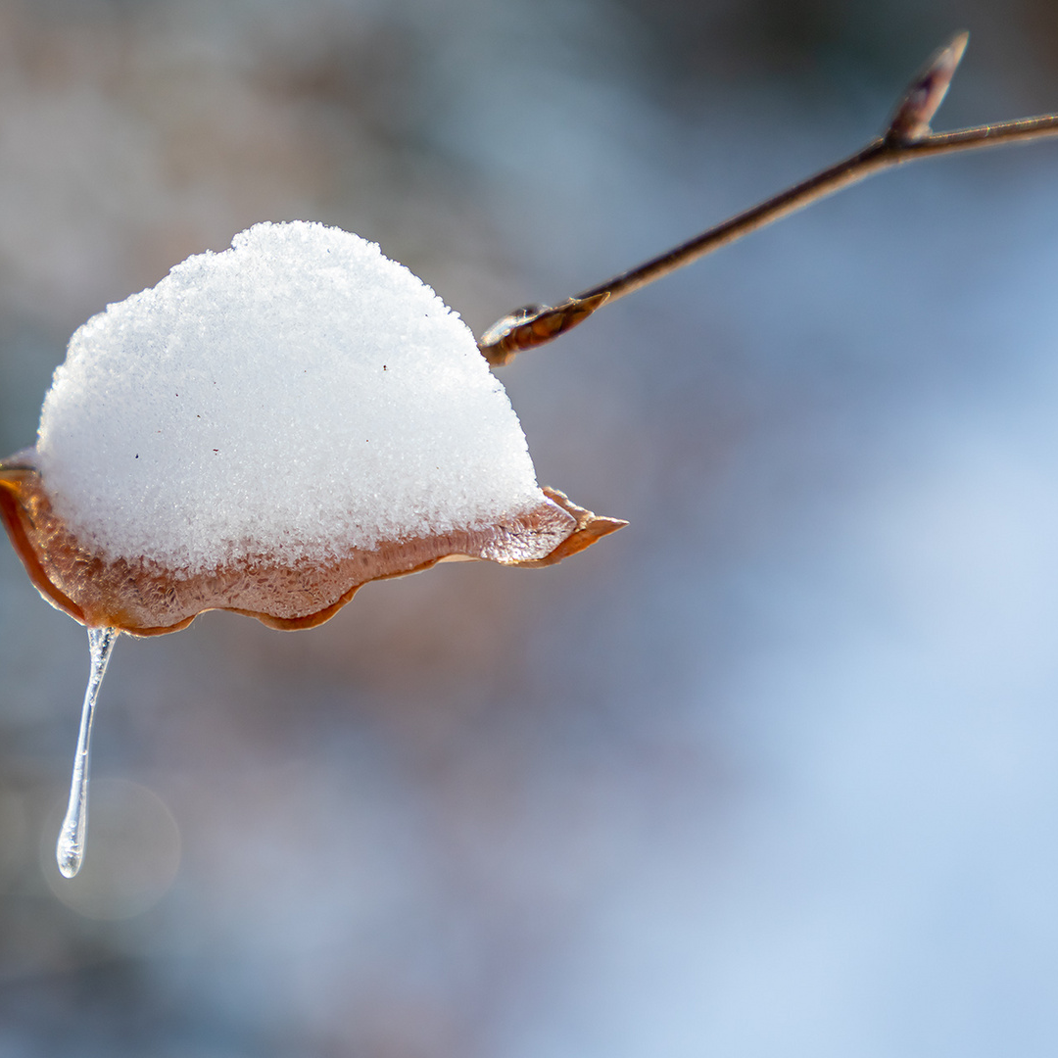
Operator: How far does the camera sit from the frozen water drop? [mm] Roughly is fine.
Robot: about 85 mm
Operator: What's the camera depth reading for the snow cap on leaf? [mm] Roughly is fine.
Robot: about 70 mm
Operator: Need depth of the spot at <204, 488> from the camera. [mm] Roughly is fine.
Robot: about 69 mm
